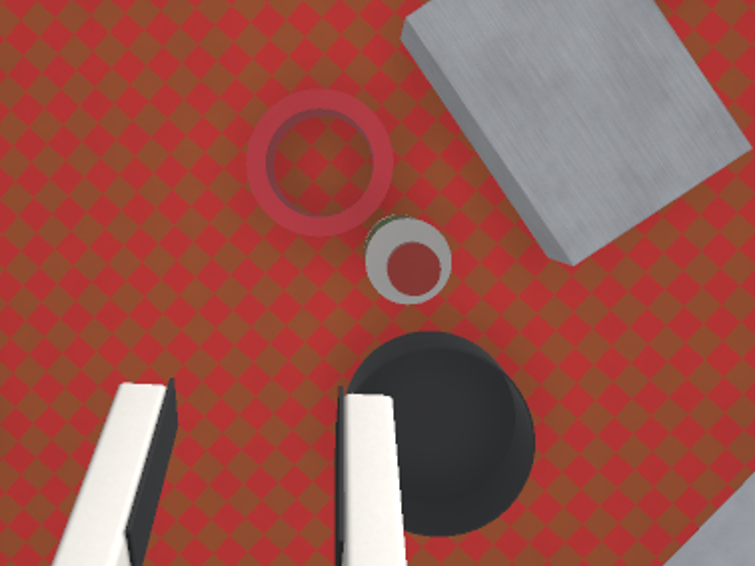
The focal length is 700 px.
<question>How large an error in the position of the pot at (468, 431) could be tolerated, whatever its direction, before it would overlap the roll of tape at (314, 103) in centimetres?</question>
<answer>about 9.2 cm</answer>
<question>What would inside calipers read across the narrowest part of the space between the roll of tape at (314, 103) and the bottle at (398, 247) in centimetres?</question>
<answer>about 0.9 cm</answer>
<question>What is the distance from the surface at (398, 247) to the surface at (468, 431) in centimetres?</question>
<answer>about 21.5 cm</answer>
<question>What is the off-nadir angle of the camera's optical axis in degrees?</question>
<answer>about 7°</answer>
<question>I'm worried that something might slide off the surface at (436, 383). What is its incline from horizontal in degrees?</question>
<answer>about 0°</answer>
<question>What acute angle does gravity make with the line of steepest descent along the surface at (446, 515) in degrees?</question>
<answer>about 0°</answer>
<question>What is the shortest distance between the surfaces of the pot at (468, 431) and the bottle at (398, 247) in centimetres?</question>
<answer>about 3.8 cm</answer>
